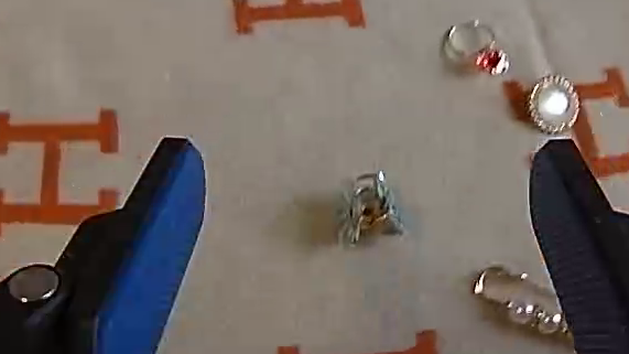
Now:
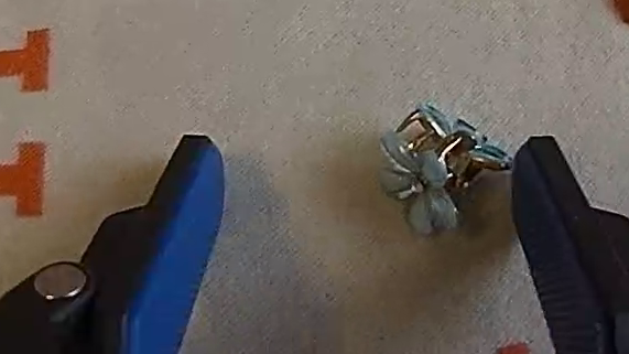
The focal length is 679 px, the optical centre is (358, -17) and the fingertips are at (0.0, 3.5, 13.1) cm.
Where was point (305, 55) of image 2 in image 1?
[296, 137]
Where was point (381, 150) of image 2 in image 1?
[344, 203]
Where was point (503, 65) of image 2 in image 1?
[429, 149]
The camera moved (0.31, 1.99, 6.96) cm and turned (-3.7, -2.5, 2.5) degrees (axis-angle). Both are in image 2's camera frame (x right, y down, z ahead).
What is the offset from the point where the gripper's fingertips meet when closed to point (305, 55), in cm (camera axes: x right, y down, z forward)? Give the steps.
Match in image 1: (296, 137)
Lens distortion: too large to triangulate
Depth ≈ 14.1 cm
Right of the camera = (x - centre x) × depth / focal length = (305 - 358) × 14.1 / 679 = -1.1 cm
Down from the camera = (y - centre y) × depth / focal length = (55 - (-17)) × 14.1 / 679 = 1.5 cm
From the fingertips = (right, down, depth) - fingertips = (-1.1, 1.5, 14.1) - (0.0, 3.5, 13.1) = (-1.1, -2.0, 1.0) cm
Would the fingertips close on that exact spot? no
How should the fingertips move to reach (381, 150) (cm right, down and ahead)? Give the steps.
Match in image 1: (344, 203)
Lens distortion: small
With the camera's turn undone = (344, 203) rotated by (3.7, 2.5, -2.5) degrees = (382, 155)
Disparity in y = 155 - 150 = 5 px, too small to triangulate
Depth ≈ 13.0 cm
Right of the camera = (x - centre x) × depth / focal length = (381 - 358) × 13.0 / 679 = 0.4 cm
Down from the camera = (y - centre y) × depth / focal length = (150 - (-17)) × 13.0 / 679 = 3.2 cm
From the fingertips = (right, down, depth) - fingertips = (0.4, 3.2, 13.0) - (0.0, 3.5, 13.1) = (0.4, -0.3, -0.1) cm
Would the fingertips close on that exact spot? yes
